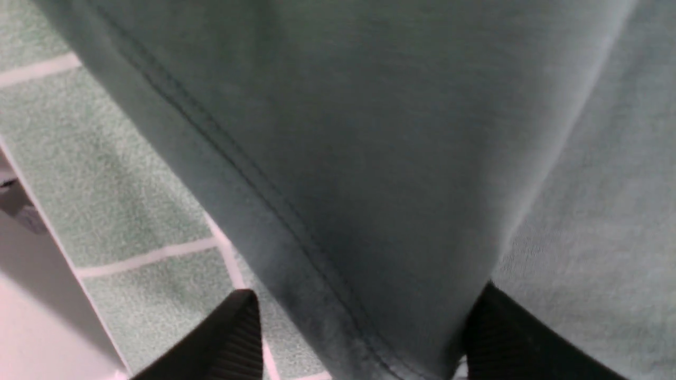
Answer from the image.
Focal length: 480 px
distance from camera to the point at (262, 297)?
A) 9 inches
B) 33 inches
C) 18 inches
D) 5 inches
D
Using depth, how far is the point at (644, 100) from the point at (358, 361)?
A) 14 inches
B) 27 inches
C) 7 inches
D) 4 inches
D
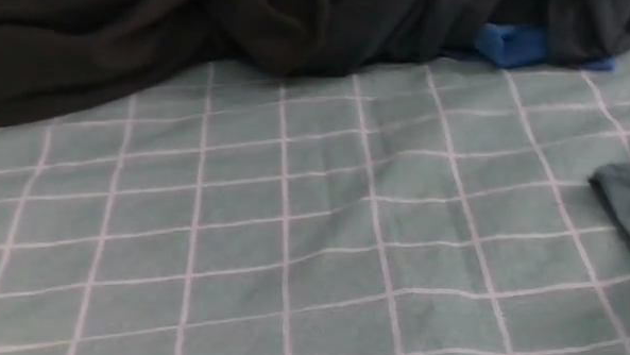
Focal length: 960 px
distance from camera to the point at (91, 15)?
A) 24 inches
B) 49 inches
A
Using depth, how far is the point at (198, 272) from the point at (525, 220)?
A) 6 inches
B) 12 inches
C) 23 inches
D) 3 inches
A
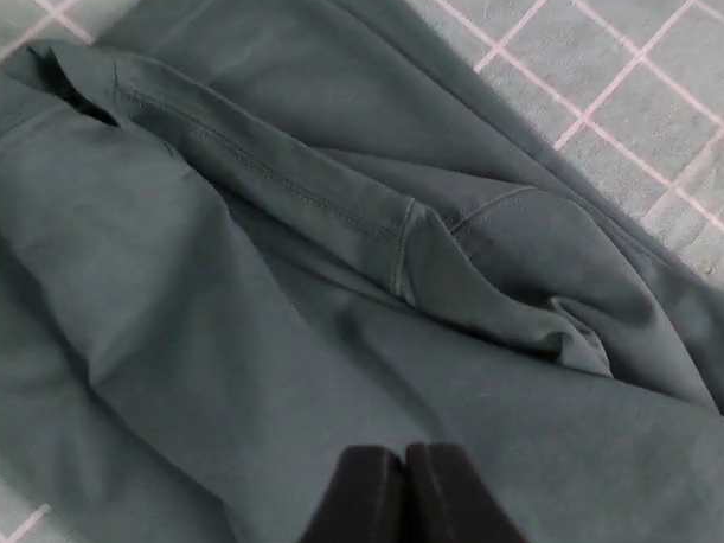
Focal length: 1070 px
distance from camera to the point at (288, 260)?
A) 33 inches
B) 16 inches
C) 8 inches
B
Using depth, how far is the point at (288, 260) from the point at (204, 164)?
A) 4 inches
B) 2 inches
B
